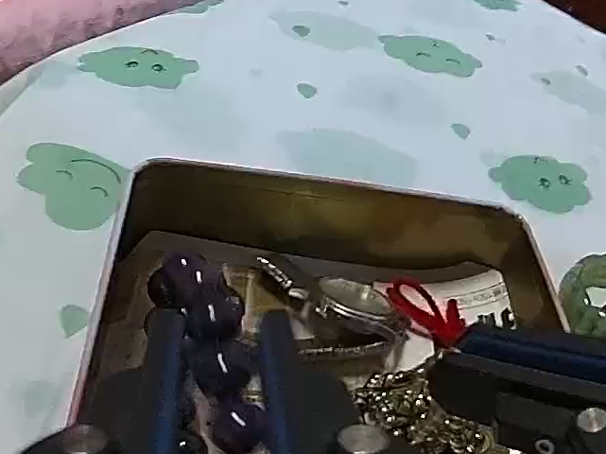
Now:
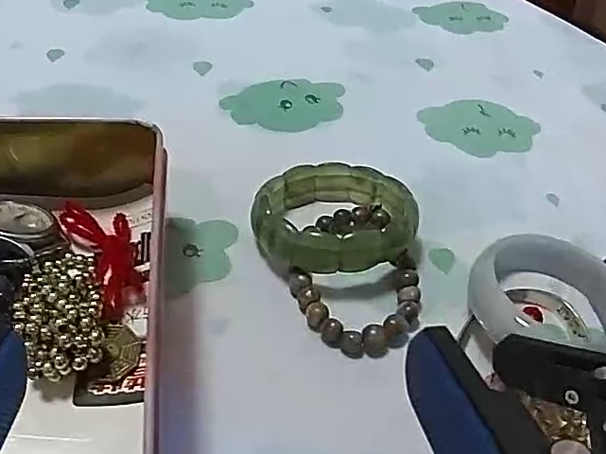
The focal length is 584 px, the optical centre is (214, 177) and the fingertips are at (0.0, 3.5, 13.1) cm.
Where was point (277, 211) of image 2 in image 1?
[583, 299]
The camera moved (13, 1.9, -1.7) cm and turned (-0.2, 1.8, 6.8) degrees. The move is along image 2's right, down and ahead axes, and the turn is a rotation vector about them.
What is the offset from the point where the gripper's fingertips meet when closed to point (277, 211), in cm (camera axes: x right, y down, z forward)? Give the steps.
In image 1: (583, 299)
Lens distortion: too large to triangulate
Depth by eye ≈ 22.9 cm
Right of the camera = (x - centre x) × depth / focal length = (277 - 214) × 22.9 / 584 = 2.5 cm
Down from the camera = (y - centre y) × depth / focal length = (211 - 177) × 22.9 / 584 = 1.3 cm
From the fingertips = (right, down, depth) - fingertips = (2.5, 1.3, 22.9) - (0.0, 3.5, 13.1) = (2.5, -2.2, 9.8) cm
Between the fingers? no
